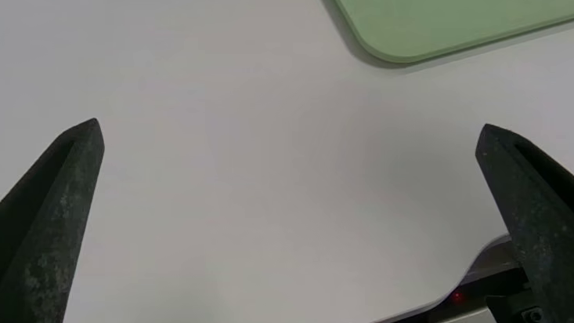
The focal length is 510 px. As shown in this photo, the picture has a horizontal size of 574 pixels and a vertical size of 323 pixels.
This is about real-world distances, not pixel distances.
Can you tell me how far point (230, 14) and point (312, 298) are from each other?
24.9cm

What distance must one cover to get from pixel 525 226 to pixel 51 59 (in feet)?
1.311

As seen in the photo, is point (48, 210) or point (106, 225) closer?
point (48, 210)

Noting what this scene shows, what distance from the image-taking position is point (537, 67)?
0.394 metres

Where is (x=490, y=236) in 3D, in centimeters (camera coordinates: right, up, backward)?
(12.7, -4.7, -32.5)

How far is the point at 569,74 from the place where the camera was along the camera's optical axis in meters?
0.390

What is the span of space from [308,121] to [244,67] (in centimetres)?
7.2

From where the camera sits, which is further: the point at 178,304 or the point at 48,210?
the point at 178,304

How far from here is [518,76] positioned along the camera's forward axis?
39.0 centimetres

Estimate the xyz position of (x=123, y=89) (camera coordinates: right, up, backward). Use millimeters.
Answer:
(-129, 56, -389)

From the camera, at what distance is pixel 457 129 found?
36.6 cm

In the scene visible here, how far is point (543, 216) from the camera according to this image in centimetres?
10.0

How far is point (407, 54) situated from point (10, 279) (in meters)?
0.357

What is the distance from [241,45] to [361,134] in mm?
126

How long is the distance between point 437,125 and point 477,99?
0.129ft

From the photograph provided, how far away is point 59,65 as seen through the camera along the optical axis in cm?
40.2

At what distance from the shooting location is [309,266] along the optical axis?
0.315 m

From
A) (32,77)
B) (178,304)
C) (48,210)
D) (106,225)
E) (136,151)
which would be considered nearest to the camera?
(48,210)

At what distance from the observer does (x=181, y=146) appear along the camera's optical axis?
14.19 inches

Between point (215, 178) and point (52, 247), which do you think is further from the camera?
point (215, 178)

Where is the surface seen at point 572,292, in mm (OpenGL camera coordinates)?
(50, -23, -92)

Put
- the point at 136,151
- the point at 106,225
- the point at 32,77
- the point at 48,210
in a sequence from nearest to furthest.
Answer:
the point at 48,210 < the point at 106,225 < the point at 136,151 < the point at 32,77

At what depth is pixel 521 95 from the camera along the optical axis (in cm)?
38.0
